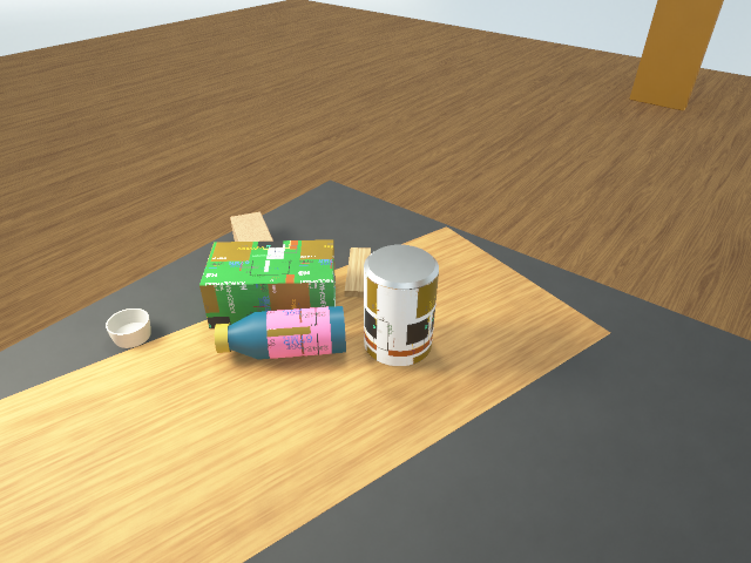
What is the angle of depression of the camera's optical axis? Roughly 37 degrees.
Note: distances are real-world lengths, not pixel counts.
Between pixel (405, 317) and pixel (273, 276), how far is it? Roughly 0.159 m.
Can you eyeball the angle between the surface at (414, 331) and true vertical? Roughly 0 degrees.
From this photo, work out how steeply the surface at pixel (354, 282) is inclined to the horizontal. Roughly 0 degrees.
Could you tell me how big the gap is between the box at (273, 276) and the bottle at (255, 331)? Roughly 0.010 m.
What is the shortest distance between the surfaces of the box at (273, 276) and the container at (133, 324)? Roughly 0.061 m.
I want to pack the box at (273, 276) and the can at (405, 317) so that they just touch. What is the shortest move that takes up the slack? Roughly 0.040 m.
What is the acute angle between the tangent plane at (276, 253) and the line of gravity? Roughly 90 degrees.
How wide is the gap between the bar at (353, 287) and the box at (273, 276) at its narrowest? Roughly 0.011 m.
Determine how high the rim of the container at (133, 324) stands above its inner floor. Roughly 0.018 m.
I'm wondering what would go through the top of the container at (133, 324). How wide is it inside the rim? Roughly 0.041 m.
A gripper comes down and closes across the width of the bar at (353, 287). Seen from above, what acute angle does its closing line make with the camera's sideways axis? Roughly 2 degrees.
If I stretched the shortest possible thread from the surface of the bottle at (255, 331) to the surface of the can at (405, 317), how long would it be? Roughly 0.021 m.
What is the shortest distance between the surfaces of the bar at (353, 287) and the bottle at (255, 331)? Roughly 0.064 m.
